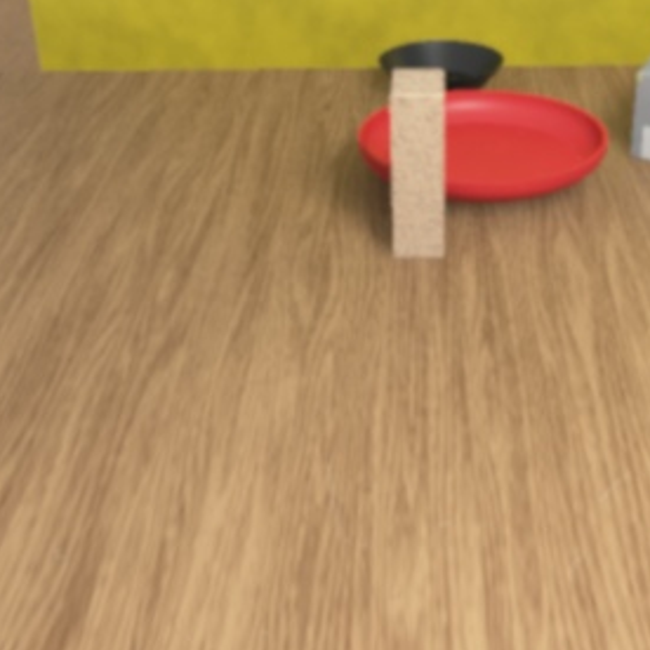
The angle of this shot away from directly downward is 59°.
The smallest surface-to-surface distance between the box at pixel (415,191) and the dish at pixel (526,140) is 9 mm.
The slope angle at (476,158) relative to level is 0°.
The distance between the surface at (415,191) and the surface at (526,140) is 161 mm.
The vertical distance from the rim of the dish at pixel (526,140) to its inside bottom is 16 mm.
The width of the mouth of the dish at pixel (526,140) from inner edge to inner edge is 140 mm.
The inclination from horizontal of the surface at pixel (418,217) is 90°.
